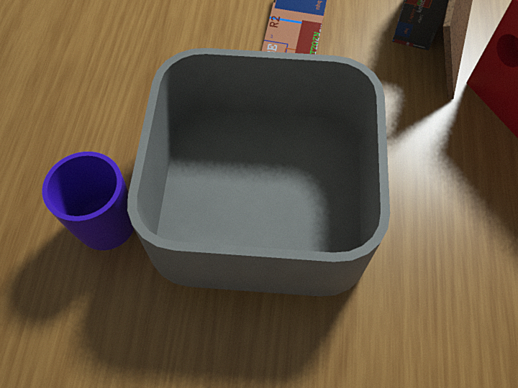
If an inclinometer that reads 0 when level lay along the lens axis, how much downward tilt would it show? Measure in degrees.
63°.
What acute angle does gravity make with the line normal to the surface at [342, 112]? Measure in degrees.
90°.
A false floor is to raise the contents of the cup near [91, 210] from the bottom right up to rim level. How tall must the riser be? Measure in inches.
2.3 in.
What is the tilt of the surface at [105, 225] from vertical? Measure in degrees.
3°.
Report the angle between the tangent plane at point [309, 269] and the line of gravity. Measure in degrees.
0°.
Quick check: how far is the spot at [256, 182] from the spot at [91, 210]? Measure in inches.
5.2 in.
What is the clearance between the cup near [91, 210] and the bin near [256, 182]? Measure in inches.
0.4 in.
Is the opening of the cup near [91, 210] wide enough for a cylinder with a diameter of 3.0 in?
No.
